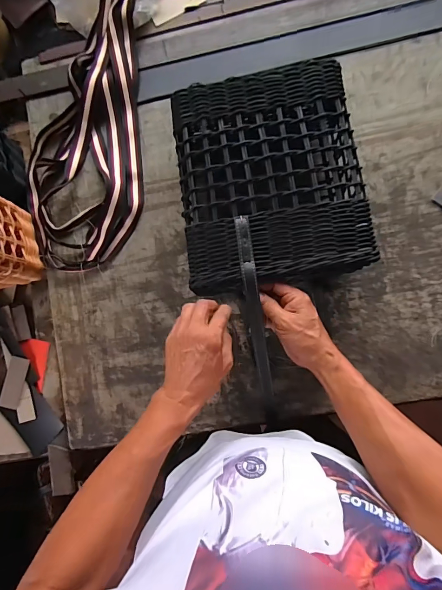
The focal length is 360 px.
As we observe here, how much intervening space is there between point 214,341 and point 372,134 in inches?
18.39

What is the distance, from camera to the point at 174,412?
0.40 meters

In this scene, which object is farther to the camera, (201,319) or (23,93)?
(23,93)

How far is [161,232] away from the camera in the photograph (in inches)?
24.69

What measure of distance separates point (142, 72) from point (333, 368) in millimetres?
614

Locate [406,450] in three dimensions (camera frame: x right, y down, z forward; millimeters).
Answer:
(189, 160, 378)

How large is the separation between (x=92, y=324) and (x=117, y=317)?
4.8 centimetres

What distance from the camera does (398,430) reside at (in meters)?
0.39

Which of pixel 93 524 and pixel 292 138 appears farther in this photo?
pixel 292 138

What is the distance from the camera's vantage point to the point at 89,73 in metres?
0.63

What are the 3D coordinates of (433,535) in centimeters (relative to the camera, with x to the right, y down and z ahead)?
(19.8, 22.5, 34.5)

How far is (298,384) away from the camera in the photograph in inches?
23.18

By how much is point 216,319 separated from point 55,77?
59.4 centimetres

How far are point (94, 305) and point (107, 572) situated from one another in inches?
15.61

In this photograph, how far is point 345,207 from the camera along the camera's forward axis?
48.1cm

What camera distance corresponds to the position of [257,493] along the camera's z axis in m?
0.31

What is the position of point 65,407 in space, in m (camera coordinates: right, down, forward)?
(-0.273, 0.197, 0.613)

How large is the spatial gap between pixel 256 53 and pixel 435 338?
0.58m

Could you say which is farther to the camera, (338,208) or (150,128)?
(150,128)

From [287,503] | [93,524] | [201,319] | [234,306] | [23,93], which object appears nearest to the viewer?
[287,503]

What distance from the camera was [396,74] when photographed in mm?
635

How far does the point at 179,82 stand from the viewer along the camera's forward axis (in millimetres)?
664

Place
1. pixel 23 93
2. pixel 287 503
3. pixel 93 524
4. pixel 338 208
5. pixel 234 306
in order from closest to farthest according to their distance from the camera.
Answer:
pixel 287 503 → pixel 93 524 → pixel 338 208 → pixel 234 306 → pixel 23 93
